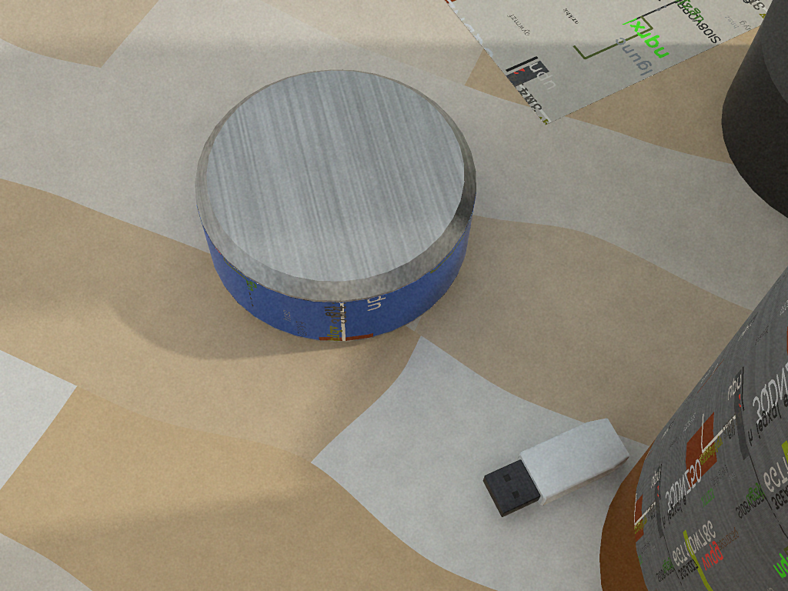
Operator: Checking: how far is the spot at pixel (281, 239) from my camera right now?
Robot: roughly 0.272 m
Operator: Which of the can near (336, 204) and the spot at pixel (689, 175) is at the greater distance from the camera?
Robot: the spot at pixel (689, 175)
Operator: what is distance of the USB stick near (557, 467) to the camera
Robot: roughly 0.270 m
